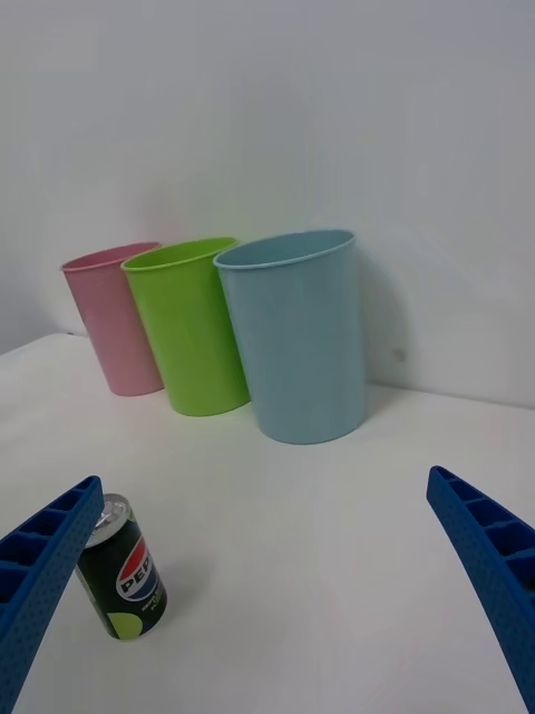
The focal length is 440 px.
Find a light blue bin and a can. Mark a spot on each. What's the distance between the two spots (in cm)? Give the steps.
Light blue bin: pixel (294, 336), depth ≈ 46.7 cm
Can: pixel (122, 580), depth ≈ 31.6 cm
Offset across the image ≈ 23.0 cm
Depth offset = 46.7 - 31.6 = 15.1 cm
Straight-line distance = √(offset across the image² + depth offset²) = √(23.0² + 15.1²) = 27.5 cm
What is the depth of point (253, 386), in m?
0.539
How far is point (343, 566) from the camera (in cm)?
36.6
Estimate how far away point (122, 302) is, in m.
0.658
